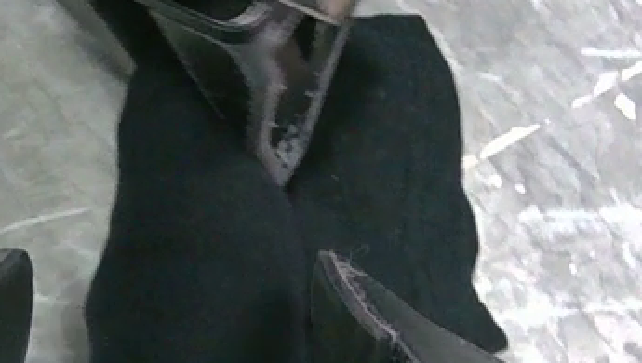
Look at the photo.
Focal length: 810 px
What's the camera depth reading for the surface at [579, 304]? Round it. Tell me briefly. Answer: The camera is 26 cm from the surface at [579, 304].
Distance of the surface at [618, 15] from the lens? Round it. Tell me briefly. Answer: Approximately 29 cm.
Tell me: the surface at [203, 330] or the surface at [252, 49], which is nearer the camera? Tell me briefly. Answer: The closer one is the surface at [252, 49].
Which is closer: the surface at [147, 203], the surface at [404, 278]? Tell me briefly. Answer: That would be the surface at [147, 203].
Distance of the surface at [559, 95] relative to the surface at [404, 278]? Round it. Tell me briefly. Answer: Looks like 9 cm.
